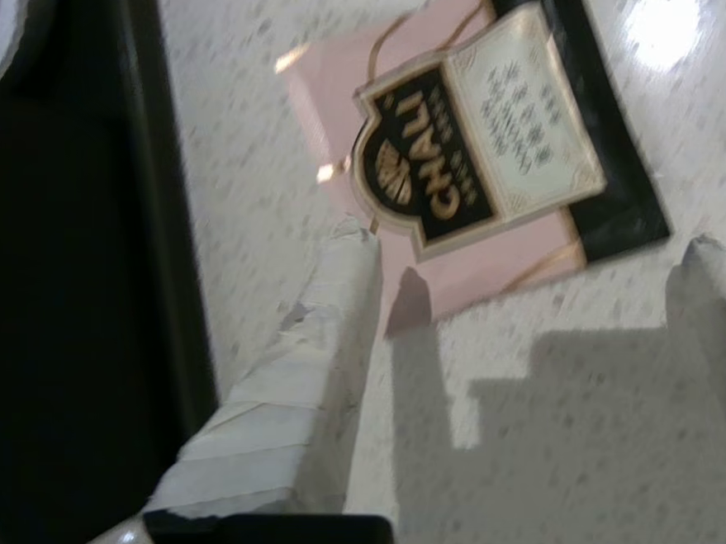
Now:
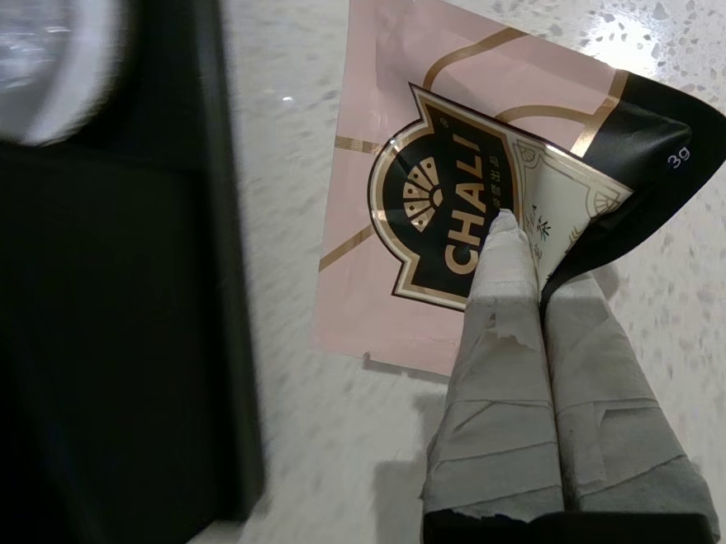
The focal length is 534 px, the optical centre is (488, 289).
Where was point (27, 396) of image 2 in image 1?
out of view
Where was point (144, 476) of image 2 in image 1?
[45, 451]
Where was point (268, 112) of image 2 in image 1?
[197, 50]
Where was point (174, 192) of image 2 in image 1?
[83, 137]
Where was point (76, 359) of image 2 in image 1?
out of view
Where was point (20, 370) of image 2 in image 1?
out of view
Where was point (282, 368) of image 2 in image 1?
[229, 336]
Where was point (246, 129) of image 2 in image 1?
[177, 71]
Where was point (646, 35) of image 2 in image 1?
out of view
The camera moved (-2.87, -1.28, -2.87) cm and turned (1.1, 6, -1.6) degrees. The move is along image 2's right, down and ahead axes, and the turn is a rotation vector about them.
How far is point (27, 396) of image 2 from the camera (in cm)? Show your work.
Same point in image 1: out of view, so can't triangulate
Depth by eye ≈ 12.3 cm
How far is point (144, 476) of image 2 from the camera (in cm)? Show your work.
Same point in image 1: (45, 451)
Lens distortion: small
Corrected for the turn = (45, 451) rotated by (-1.1, -6, 1.6) degrees = (-67, 465)
Shift in x = -67 - 144 = -211 px
Pixels from centre = -67 - 488 = -555 px
Depth = (focal length × move right - pixels from centre × move ahead) / shift = (534 × (-2.87) - (-555) × (-2.87)) / (-211) = (-1532.58 - 1592.85) / (-211) = -3125.43 / (-211) = 14.8 cm
